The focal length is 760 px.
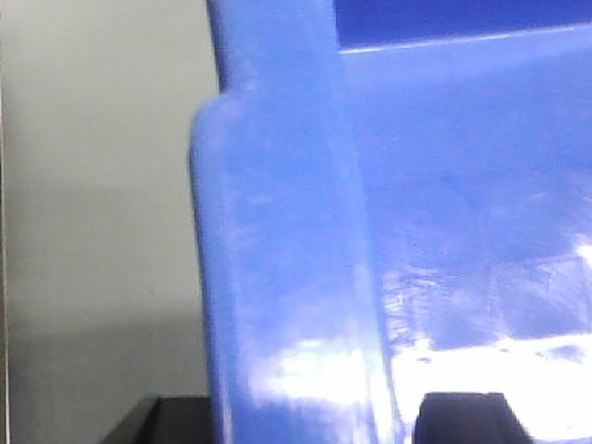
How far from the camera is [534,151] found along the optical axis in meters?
0.281

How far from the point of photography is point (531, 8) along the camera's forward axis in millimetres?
271

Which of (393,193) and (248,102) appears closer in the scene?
(248,102)

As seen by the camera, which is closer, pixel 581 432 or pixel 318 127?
pixel 318 127

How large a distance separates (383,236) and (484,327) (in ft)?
0.170

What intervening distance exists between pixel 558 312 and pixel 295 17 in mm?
193

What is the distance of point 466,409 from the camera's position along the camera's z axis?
96 millimetres

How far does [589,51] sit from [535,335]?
0.111m

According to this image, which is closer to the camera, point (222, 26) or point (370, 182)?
point (222, 26)

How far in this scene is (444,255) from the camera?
10.96 inches

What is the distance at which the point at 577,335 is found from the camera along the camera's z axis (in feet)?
0.847

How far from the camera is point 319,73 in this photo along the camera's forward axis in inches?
4.01

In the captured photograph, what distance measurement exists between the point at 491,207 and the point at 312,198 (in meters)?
0.197

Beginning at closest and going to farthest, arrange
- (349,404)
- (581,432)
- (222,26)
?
(349,404), (222,26), (581,432)

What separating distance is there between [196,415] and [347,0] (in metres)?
0.212

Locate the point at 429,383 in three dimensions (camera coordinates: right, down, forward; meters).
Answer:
(0.048, 0.058, 0.273)

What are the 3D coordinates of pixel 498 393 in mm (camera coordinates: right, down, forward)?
(27, 23, 101)

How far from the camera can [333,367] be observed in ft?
0.283

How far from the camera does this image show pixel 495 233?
27.5 centimetres

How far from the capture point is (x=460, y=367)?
0.266m

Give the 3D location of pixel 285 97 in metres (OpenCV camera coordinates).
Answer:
(-0.001, -0.016, 0.098)

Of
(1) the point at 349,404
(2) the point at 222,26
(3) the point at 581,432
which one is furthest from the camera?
(3) the point at 581,432

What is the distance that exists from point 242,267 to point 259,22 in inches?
1.40
